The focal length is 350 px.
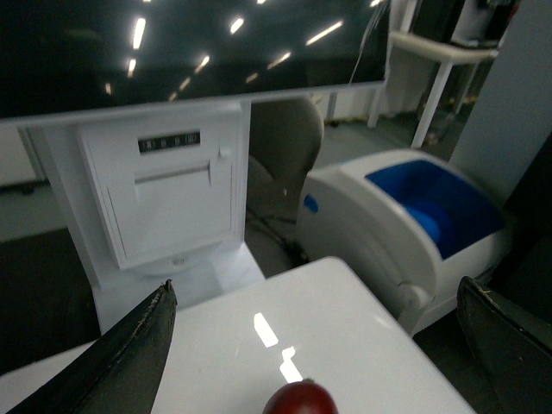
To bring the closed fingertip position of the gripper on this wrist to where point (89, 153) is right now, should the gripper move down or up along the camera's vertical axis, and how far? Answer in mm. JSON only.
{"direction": "up", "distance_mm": 69}

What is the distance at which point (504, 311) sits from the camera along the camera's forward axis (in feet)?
0.27

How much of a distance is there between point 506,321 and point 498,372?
1.3 cm

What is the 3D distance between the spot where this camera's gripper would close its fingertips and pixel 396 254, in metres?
0.30

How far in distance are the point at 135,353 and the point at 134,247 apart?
275mm

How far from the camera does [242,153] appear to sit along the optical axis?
327 mm

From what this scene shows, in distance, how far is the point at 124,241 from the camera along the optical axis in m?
0.32

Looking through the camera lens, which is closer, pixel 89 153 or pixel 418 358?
pixel 89 153

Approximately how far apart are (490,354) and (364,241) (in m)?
0.32

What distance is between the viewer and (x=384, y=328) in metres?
0.36

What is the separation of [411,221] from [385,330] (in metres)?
0.12

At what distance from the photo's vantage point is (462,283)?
98 mm

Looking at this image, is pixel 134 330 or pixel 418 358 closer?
pixel 134 330

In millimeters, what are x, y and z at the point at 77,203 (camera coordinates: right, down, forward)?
(-173, -9, 287)

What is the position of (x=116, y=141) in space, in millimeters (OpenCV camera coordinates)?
(-132, -58, 271)

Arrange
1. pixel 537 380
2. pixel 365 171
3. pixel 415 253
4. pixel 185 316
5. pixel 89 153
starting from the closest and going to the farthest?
pixel 537 380
pixel 89 153
pixel 185 316
pixel 415 253
pixel 365 171

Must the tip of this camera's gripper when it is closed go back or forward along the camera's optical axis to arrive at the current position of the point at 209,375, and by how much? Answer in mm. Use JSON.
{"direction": "forward", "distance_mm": 196}

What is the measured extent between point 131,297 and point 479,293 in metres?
0.28

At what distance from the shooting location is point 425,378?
32.3cm

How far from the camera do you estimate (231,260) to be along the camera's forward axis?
0.41 metres

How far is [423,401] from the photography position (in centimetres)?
30.4

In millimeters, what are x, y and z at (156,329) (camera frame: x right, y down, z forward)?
(-32, 29, 87)

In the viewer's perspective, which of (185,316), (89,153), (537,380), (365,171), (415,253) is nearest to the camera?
(537,380)

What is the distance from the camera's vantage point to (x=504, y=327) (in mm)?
81

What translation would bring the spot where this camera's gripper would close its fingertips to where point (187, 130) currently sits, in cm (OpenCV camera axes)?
(-9.1, -9.4, 19.5)

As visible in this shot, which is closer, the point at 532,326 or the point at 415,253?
the point at 532,326

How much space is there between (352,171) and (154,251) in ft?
0.83
